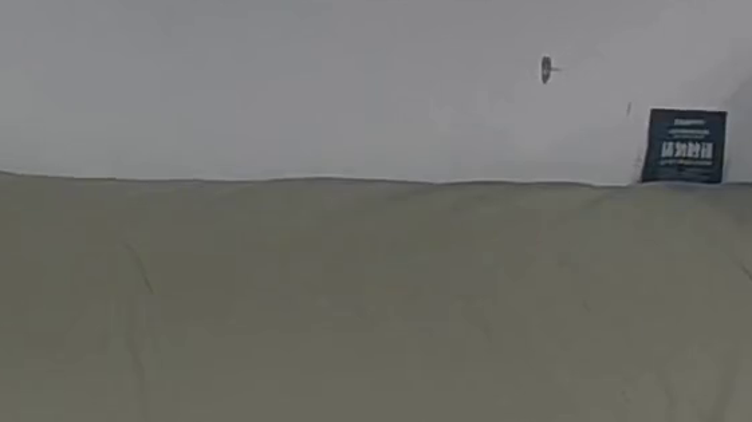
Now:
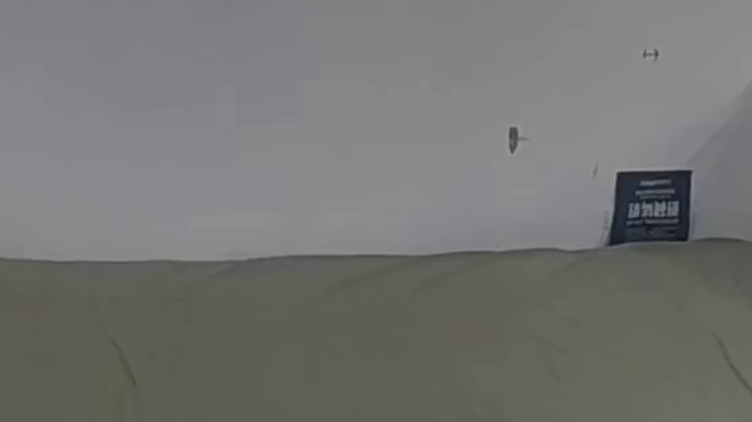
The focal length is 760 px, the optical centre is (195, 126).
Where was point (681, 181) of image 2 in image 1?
[716, 122]
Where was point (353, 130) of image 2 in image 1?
[382, 53]
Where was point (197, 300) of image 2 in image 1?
[218, 216]
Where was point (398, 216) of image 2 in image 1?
[427, 143]
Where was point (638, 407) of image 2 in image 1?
[666, 335]
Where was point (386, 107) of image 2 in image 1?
[417, 31]
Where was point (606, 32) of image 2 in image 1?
out of view
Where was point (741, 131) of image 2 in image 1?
out of view
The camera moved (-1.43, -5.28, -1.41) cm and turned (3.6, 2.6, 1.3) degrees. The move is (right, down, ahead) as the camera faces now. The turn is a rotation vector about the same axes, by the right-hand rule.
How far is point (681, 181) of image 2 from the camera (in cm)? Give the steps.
Match in image 1: (716, 122)
Lens distortion: too large to triangulate
Depth ≈ 124.5 cm
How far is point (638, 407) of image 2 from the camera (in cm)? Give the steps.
Match in image 1: (666, 335)
Lens distortion: too large to triangulate
Depth ≈ 68.0 cm
